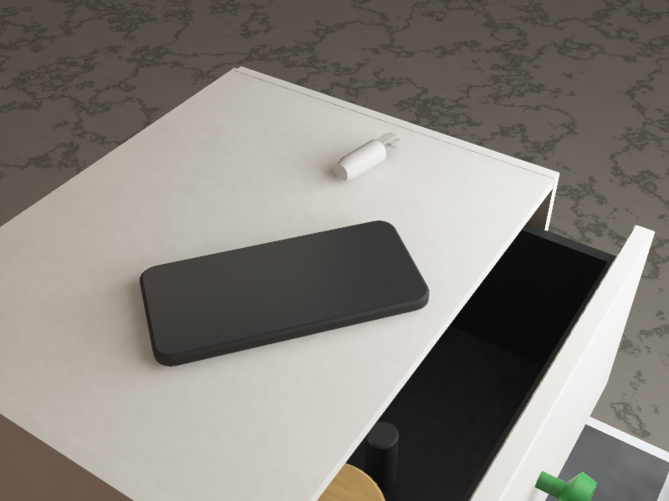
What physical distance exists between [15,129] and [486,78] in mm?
1000

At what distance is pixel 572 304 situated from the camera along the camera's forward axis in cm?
55.9

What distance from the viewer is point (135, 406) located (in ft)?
1.303

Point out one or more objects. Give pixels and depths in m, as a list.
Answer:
- plug [366,156]: 0.526 m

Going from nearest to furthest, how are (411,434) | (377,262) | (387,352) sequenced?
(387,352) < (377,262) < (411,434)

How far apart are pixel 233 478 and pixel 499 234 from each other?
0.215 metres

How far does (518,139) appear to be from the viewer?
1.661 meters

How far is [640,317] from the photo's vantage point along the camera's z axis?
129.4cm

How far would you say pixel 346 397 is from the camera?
39.9cm

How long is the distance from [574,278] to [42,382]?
33.1cm

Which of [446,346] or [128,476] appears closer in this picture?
[128,476]

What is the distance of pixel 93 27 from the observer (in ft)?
6.711

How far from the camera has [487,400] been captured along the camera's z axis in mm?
586

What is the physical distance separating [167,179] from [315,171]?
94 mm

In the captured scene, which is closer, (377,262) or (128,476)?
(128,476)

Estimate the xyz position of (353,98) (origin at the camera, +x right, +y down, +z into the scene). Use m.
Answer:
(0.040, -0.325, 1.785)

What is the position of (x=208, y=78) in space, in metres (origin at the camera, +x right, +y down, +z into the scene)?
(-0.278, -0.379, 1.853)

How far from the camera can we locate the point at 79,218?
503 millimetres
